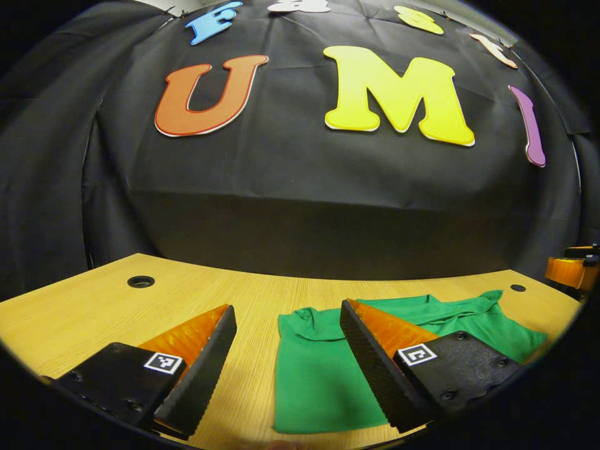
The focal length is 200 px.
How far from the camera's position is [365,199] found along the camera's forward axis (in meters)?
0.337

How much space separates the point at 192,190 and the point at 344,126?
317 millimetres

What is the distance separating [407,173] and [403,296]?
0.854 feet

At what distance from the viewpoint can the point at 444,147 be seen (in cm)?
32.4

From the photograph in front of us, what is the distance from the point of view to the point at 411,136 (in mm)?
324

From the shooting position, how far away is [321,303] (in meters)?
0.290

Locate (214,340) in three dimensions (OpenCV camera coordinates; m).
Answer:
(-0.046, 0.072, 0.085)

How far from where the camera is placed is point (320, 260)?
1.213ft

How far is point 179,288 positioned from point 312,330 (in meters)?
0.226

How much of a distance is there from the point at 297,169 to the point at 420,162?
24.6 centimetres

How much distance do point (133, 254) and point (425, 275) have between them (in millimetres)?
710

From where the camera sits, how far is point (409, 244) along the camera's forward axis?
36.0cm

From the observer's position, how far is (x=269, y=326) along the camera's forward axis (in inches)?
8.65

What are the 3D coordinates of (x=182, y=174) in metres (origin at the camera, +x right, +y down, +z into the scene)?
(-0.227, -0.113, 0.332)

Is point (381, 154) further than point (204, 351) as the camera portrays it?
Yes

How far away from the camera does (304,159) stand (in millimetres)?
330

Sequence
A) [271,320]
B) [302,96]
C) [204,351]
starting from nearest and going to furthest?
[204,351] → [271,320] → [302,96]

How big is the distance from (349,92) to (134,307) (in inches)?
22.65

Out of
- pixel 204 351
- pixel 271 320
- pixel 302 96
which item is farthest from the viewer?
pixel 302 96

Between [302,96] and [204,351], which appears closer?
[204,351]

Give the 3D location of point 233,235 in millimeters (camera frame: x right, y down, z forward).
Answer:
(-125, 23, 360)

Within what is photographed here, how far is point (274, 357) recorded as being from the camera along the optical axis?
0.546 ft

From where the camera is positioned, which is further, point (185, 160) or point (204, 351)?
point (185, 160)
